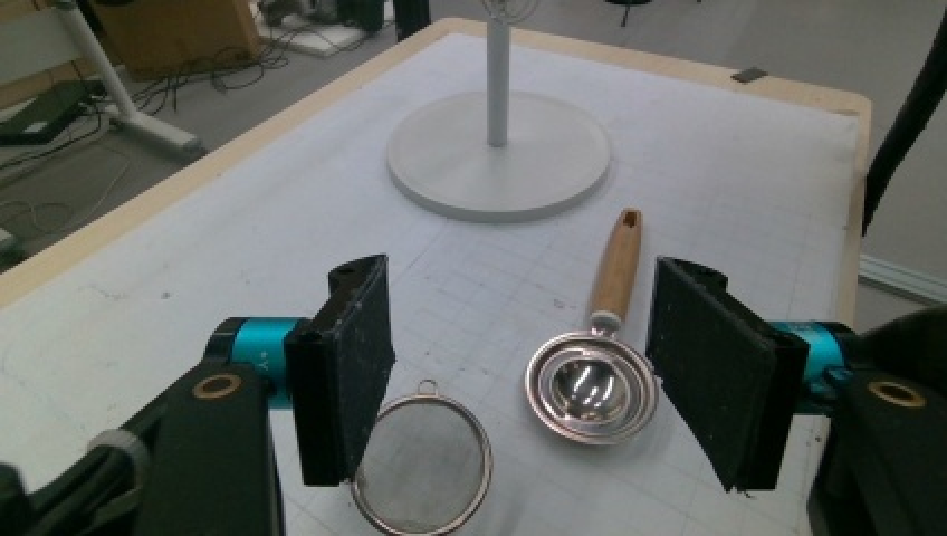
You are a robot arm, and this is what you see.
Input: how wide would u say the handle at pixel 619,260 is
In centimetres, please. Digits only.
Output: 2.4
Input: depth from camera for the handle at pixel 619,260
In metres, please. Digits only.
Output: 0.336
